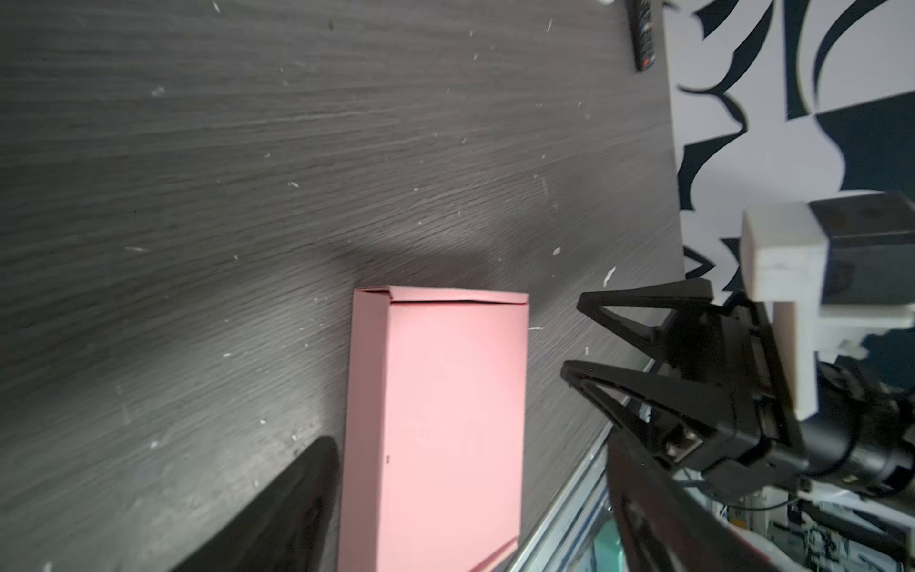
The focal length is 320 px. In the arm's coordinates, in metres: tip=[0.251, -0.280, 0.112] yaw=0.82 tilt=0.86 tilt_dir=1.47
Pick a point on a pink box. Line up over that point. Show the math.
Pink box: at (433, 451)
Going straight down, the gripper lands at: (371, 398)
Gap right in the picture ~ 0.030 m
Gap up in the picture ~ -0.029 m
Picture right, in the arm's axes = (cos(yaw), sin(yaw)) = (cos(0.82), sin(0.82)) = (0.682, 0.731)
Picture up, in the arm's axes = (-sin(yaw), cos(yaw)) = (-0.731, 0.682)
Move = gap right * picture right + gap up * picture up = 0.030 * (0.682, 0.731) + (-0.029) * (-0.731, 0.682) = (0.042, 0.002) m
Target = tip + move = (0.251, -0.280) + (0.042, 0.002) = (0.293, -0.278) m
Distance to move = sqrt(0.042**2 + 0.002**2) = 0.042 m
Lined up already (within 0.02 m)? 0.042 >= 0.02, so no
